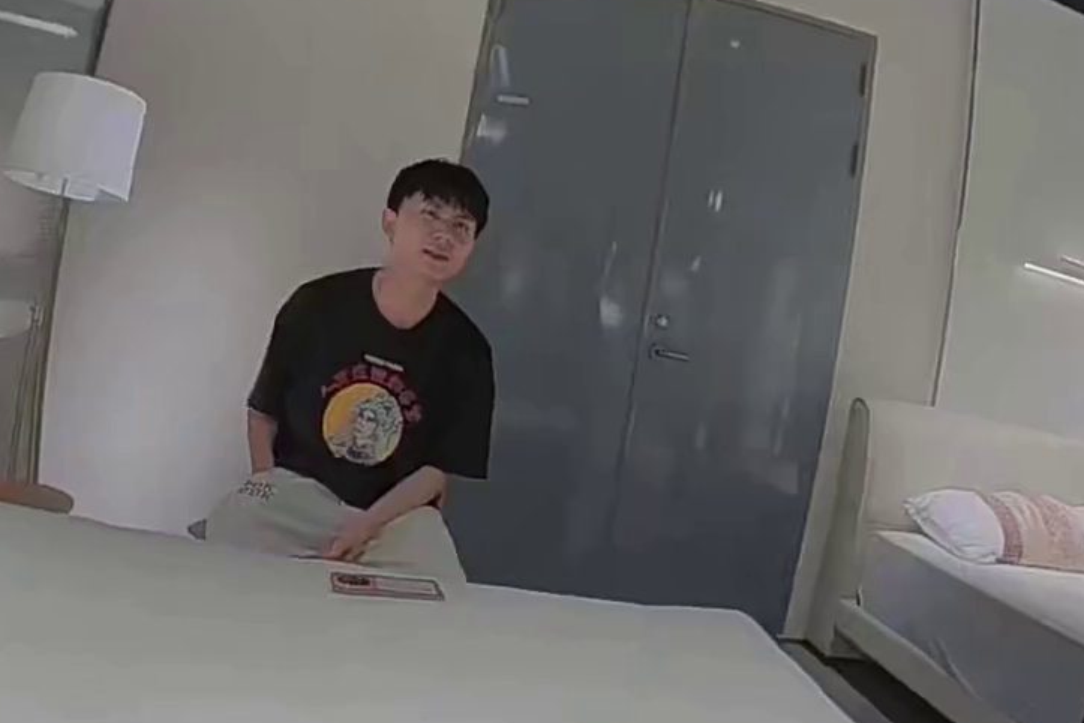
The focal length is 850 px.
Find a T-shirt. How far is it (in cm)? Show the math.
Position in the image: (363, 398)
Edges: (265, 355), (490, 431)
Apparent size = √((490 - 265)² + (431 - 355)²) = 237 px
Actual size ≈ 48.6 cm
Distance from the camera = focal length × actual size / apparent size = 850 × 48.6 / 237 = 174.3 cm
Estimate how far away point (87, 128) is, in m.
1.93
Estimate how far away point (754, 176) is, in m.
2.88
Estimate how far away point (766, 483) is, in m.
3.04
